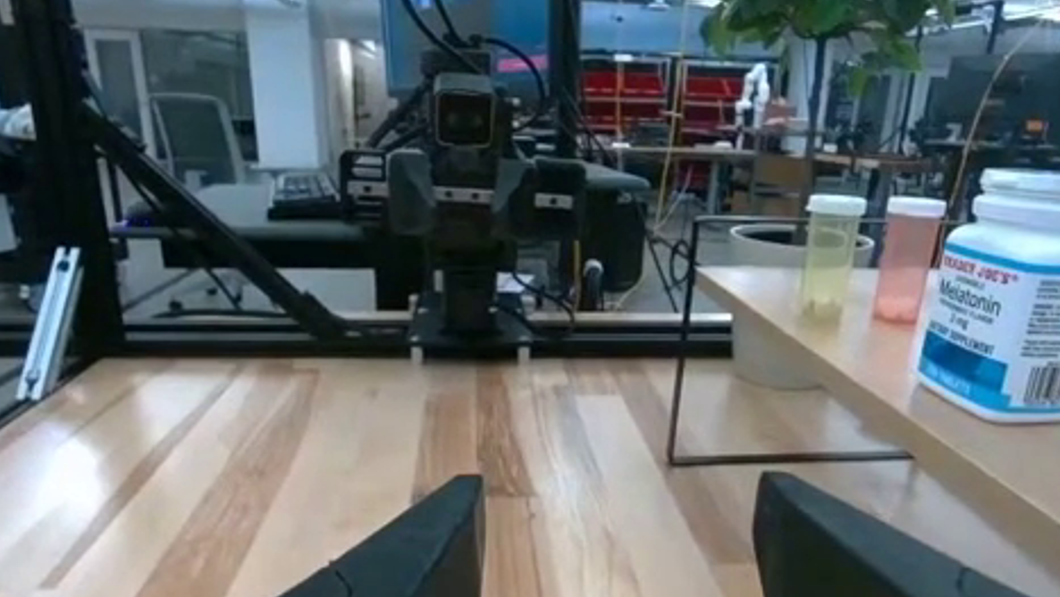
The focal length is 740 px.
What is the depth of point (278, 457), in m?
0.540
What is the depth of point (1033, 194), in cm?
23.6
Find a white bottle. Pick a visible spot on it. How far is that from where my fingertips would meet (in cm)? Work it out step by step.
Where the fingertips would meet: at (623, 507), depth ≈ 10.9 cm
White bottle: at (1027, 273), depth ≈ 23.4 cm
Forward = object depth - fingertip depth = 23.4 - 10.9 = 12.5 cm
Right of the fingertips ≈ 14.2 cm
Down from the fingertips ≈ -5.3 cm
Distance = √(forward² + right² + down²) = √(12.5² + 14.2² + (-5.3)²) = 19.6 cm
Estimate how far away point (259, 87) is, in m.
4.143
